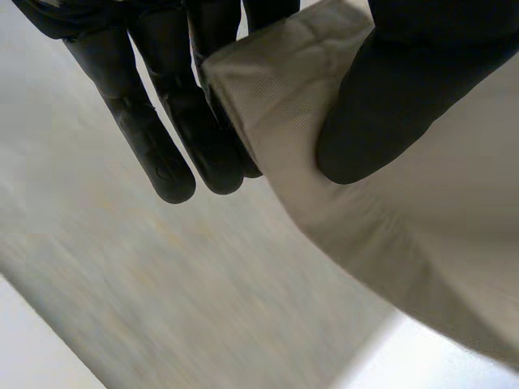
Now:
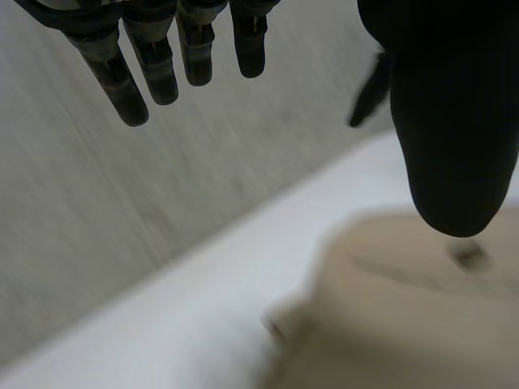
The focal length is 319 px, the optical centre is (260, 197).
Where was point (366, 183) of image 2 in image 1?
out of view
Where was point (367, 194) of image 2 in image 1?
out of view
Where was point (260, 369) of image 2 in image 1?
out of view
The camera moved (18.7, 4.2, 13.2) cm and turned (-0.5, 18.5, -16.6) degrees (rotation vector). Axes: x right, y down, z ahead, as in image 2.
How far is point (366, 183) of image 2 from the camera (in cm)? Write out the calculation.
In image 1: out of view, so can't triangulate
Depth ≈ 68.0 cm
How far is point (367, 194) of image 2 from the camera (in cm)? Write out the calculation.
In image 1: out of view, so can't triangulate
Depth ≈ 62.2 cm
